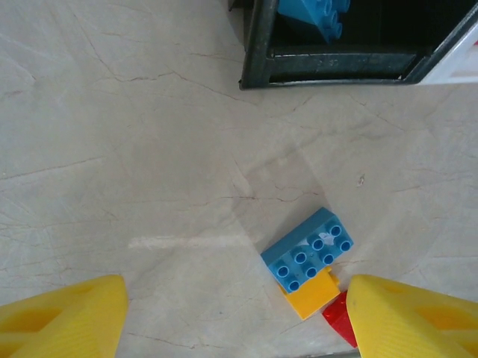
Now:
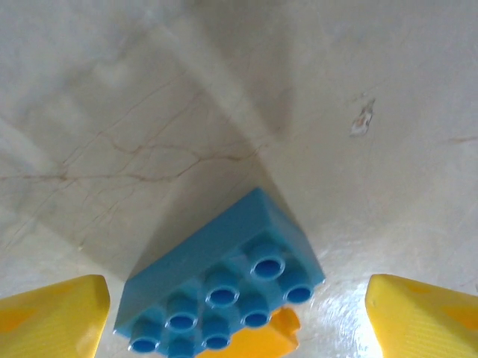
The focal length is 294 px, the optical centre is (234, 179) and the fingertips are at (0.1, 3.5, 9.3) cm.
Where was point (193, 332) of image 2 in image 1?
[304, 264]
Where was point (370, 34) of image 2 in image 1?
[361, 153]
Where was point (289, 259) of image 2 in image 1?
[342, 229]
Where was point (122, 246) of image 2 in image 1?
[265, 233]
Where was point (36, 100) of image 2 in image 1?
[255, 168]
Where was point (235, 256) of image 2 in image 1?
[321, 229]
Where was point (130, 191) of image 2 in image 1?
[276, 205]
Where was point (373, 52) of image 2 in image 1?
[362, 158]
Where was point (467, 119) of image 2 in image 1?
[398, 182]
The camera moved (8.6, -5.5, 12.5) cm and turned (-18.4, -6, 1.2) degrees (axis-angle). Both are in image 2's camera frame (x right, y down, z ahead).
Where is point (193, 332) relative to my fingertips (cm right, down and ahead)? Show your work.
Same point in image 1: (304, 264)
Lens distortion: small
Corrected for the turn = (304, 264) rotated by (18.4, 6, -1.2) degrees = (335, 167)
Parallax in y = 167 − 332 = -165 px
Pixels from centre = 167 − 179 = -12 px
Depth = (focal length × move down − pixels from centre × move ahead) ÷ parallax = (294 × (-5.5) − (-12) × 12.5) ÷ (-165) = (-1617 − (-150)) ÷ (-165) = -1467 ÷ (-165) = 8.9 cm
Right of the camera = (x − centre x) × depth ÷ focal length = (193 − 234) × 8.9 ÷ 294 = -1.2 cm
Down from the camera = (y − centre y) × depth ÷ focal length = (332 − 179) × 8.9 ÷ 294 = 4.6 cm
Offset = (right, down, depth) − fingertips = (-1.2, 4.6, 8.9) − (0.1, 3.5, 9.3) = (-1.3, 1.1, -0.4) cm
Between the fingers? yes
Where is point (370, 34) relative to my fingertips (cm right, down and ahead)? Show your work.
Same point in image 1: (361, 153)
Lens distortion: small
Corrected for the turn = (361, 153) rotated by (18.4, 6, -1.2) degrees = (412, 43)
Parallax in x = 412 − 370 = 42 px
Pixels from centre = 412 − 234 = 178 px
Depth = (focal length × move right − pixels from centre × move ahead) ÷ parallax = (294 × 8.6 − 178 × 12.5) ÷ 42 = (2528.4 − 2225) ÷ 42 = 303.4 ÷ 42 = 7.2 cm
Right of the camera = (x − centre x) × depth ÷ focal length = (370 − 234) × 7.2 ÷ 294 = 3.3 cm
Down from the camera = (y − centre y) × depth ÷ focal length = (34 − 179) × 7.2 ÷ 294 = -3.6 cm
Offset = (right, down, depth) − fingertips = (3.3, -3.6, 7.2) − (0.1, 3.5, 9.3) = (3.2, -7.1, -2.1) cm
Between the fingers? no
